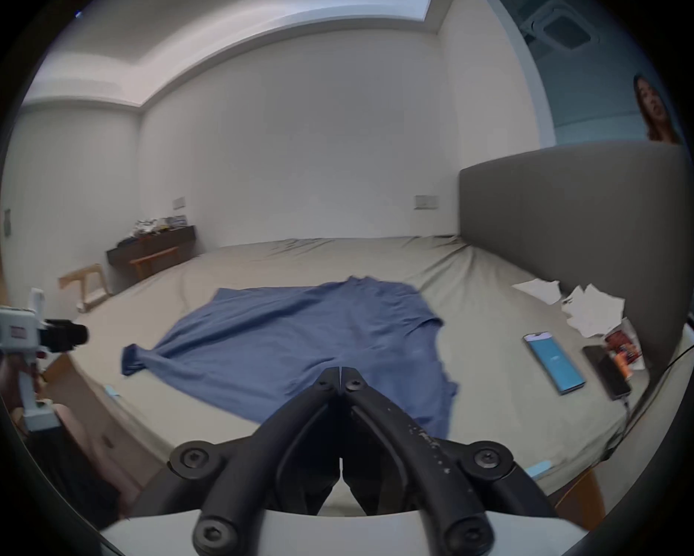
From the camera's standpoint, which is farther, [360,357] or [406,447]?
[360,357]

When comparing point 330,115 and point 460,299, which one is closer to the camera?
point 460,299

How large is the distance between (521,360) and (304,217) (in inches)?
59.21

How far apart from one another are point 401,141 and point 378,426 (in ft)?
5.28

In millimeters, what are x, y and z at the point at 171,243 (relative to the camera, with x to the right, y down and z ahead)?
(-1465, -284, 1345)

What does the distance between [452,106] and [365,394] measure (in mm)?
1846

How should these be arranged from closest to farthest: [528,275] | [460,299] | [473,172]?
[460,299]
[528,275]
[473,172]

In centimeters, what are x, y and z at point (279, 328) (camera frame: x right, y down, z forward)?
(-15.3, 11.5, 45.2)

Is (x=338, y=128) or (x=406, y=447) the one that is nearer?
(x=406, y=447)

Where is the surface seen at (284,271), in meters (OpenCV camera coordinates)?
(-0.262, -0.027, 0.861)

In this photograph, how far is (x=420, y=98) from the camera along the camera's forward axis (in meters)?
1.11

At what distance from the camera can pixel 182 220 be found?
1.57 metres

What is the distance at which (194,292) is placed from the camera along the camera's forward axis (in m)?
0.68

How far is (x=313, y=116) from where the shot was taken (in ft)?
4.06

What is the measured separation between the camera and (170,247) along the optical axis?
1341 mm

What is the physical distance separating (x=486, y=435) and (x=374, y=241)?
125.2 centimetres

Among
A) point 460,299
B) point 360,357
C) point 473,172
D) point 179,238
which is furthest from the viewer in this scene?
point 179,238

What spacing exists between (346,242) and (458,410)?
47.28 inches

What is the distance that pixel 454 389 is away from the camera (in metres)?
0.27

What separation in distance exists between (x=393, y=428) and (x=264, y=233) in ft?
5.61

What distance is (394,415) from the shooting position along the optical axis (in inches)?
2.54

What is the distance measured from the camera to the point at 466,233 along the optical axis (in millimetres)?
1246

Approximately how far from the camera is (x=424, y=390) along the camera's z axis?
0.27 m
